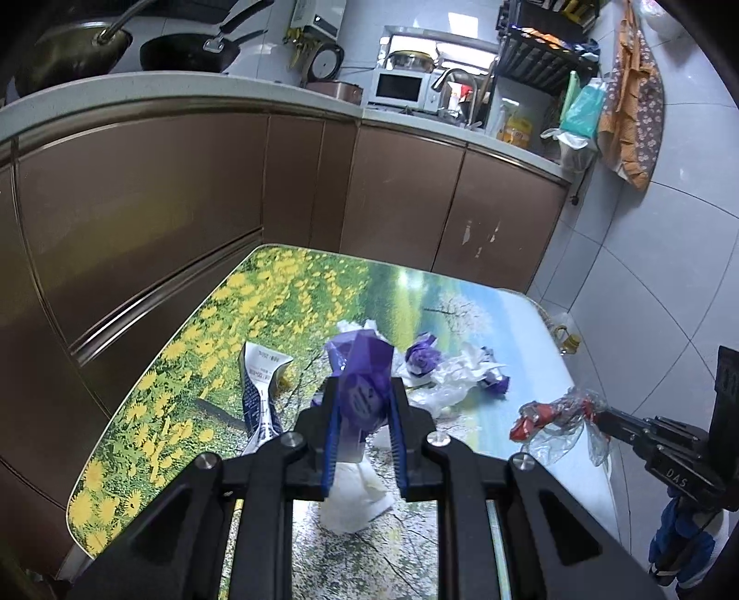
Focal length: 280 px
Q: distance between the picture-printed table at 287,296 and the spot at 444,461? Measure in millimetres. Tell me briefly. approx 383 millimeters
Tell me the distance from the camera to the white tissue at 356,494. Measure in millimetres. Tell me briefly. Roughly 193 millimeters from the viewpoint.
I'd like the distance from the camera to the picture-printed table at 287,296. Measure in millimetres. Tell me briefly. Roughly 418 millimeters from the viewpoint.
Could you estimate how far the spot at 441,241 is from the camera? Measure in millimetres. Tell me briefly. 1162 millimeters.
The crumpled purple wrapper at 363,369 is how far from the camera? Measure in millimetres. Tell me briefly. I'd estimate 104 millimeters.
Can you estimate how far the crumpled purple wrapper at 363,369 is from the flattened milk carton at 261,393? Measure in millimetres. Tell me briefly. Just about 165 millimeters.
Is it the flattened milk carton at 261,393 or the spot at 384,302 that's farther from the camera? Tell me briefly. The more distant is the spot at 384,302.
